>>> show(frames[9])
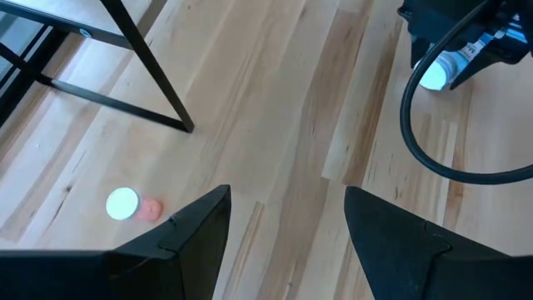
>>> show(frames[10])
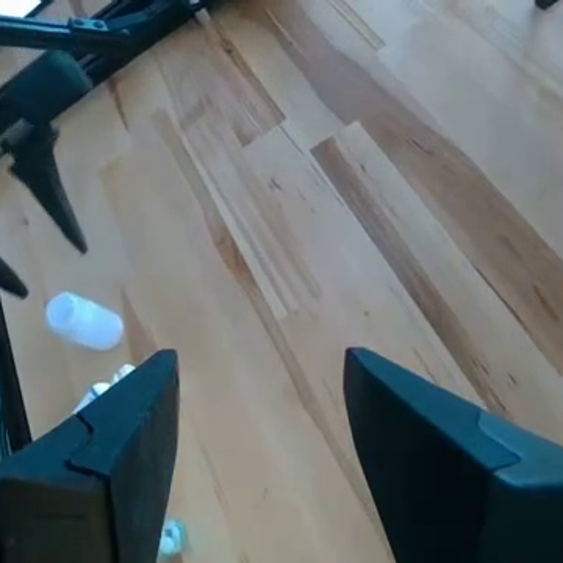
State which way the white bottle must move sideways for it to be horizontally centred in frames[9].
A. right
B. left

B. left

